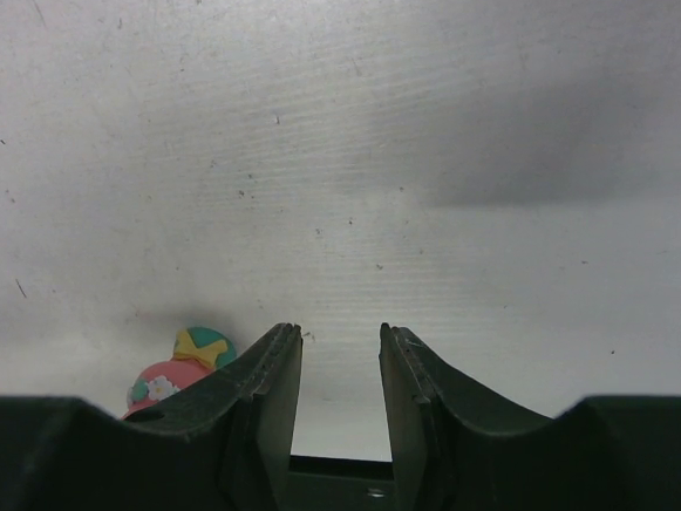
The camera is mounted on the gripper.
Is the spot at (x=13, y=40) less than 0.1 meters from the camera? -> no
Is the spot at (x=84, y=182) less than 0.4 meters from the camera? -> yes
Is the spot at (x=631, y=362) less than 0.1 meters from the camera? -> no
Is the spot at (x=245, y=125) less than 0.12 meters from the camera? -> no
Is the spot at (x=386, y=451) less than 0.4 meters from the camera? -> yes
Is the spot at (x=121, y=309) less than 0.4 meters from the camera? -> yes
